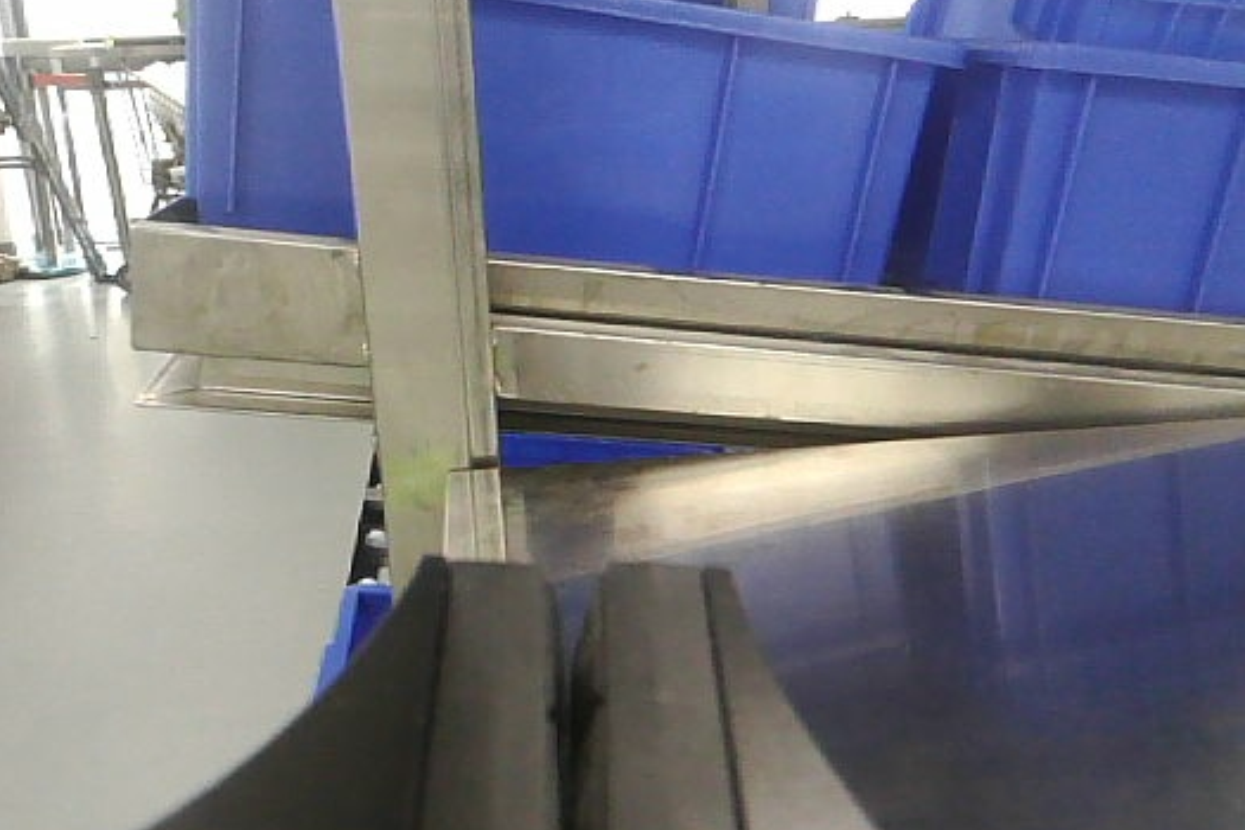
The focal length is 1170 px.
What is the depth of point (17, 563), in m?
1.966
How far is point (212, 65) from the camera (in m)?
0.688
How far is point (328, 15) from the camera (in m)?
0.669
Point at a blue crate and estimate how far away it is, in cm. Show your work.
Location: (1137, 179)
Endpoints: (1110, 305), (1133, 52)
Apparent span = sqrt((1133 - 1110)**2 + (305 - 52)**2) = 254 px
Physical span ~ 14.6 cm
Depth = focal length * physical span / apparent span = 1170 * 14.6 / 254 = 67.3 cm
